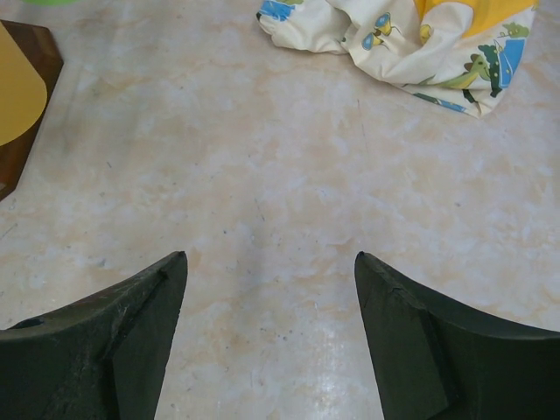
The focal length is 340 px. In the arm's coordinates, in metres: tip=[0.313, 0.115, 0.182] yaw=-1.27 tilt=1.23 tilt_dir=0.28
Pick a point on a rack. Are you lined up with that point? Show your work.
Rack: pixel (39, 52)
Spot straight below the gripper: (261, 301)
Error right in the picture ≈ -0.233 m
Error up in the picture ≈ 0.242 m
Picture right, in the arm's axes = (cos(yaw), sin(yaw)) = (cos(-1.27), sin(-1.27)) = (0.296, -0.955)
Picture up, in the arm's axes = (-sin(yaw), cos(yaw)) = (0.955, 0.296)
Move = error right × picture right + error up × picture up = -0.233 × (0.296, -0.955) + 0.242 × (0.955, 0.296) = (0.162, 0.294) m
Goal = tip + move = (0.313, 0.115) + (0.162, 0.294) = (0.475, 0.409) m
Distance to move = √(0.162² + 0.294²) = 0.336 m
Lined up (within 0.02 m)? 0.336 ≥ 0.02, so no
